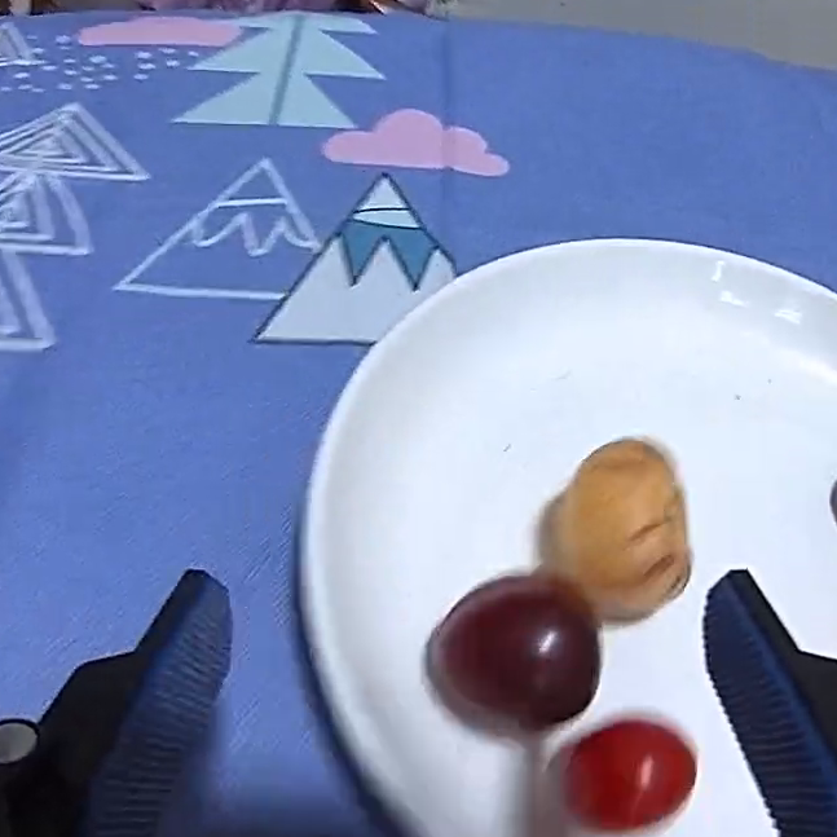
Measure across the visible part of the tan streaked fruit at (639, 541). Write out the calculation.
Physical size ≈ 4.1 cm
Opposite edges: (570, 481), (687, 582)
Apparent size = √((687 - 570)² + (582 - 481)²) = 155 px
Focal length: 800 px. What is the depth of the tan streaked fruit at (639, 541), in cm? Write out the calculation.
Depth = focal length × physical size / apparent size = 800 × 4.1 / 155 = 21.2 cm
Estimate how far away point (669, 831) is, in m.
0.177
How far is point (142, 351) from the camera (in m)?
0.264
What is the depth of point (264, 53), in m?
0.406
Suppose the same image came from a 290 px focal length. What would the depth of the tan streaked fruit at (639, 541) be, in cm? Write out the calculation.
Depth = focal length × physical size / apparent size = 290 × 4.1 / 155 = 7.7 cm
